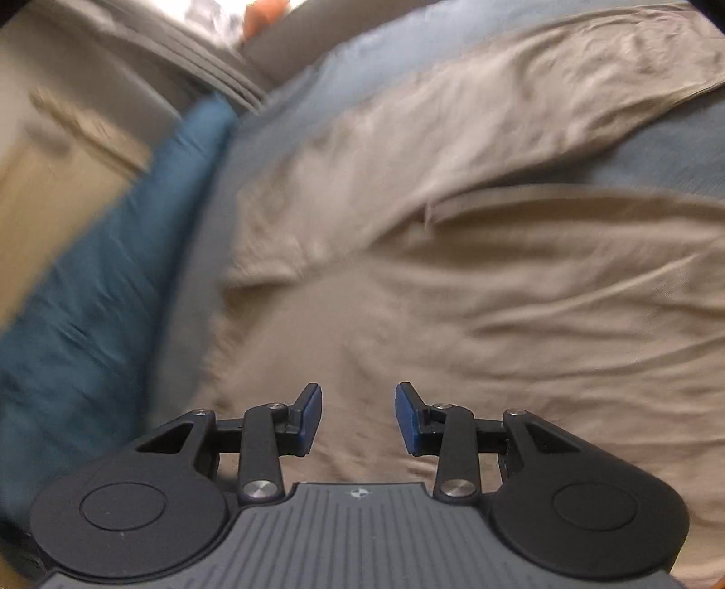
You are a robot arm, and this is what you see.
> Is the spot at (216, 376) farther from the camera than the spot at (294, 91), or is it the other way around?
the spot at (294, 91)
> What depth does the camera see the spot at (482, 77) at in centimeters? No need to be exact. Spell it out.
twenty-six centimetres
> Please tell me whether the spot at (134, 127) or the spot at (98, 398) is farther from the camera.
the spot at (134, 127)
